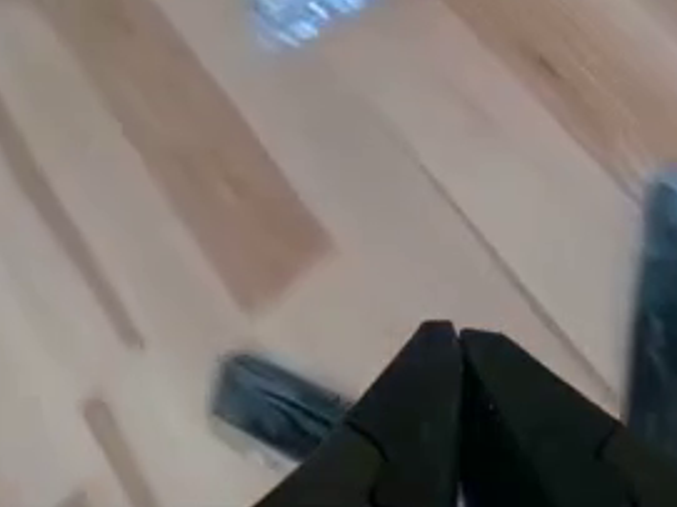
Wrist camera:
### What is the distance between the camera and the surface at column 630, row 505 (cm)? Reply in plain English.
The distance between the lens and the surface at column 630, row 505 is 5.9 centimeters.

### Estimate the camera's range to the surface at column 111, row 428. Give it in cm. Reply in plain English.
From the viewpoint of this photo, the surface at column 111, row 428 is 33.7 centimeters away.

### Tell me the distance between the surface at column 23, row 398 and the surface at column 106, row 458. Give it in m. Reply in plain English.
The surface at column 23, row 398 and the surface at column 106, row 458 sit about 0.053 meters from each other.

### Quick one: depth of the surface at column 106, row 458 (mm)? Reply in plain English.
The surface at column 106, row 458 lies at roughly 337 millimeters from the camera.

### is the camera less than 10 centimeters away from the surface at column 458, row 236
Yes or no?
No

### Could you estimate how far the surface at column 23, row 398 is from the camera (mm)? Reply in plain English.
In this image, the depth of the surface at column 23, row 398 is roughly 362 millimeters.

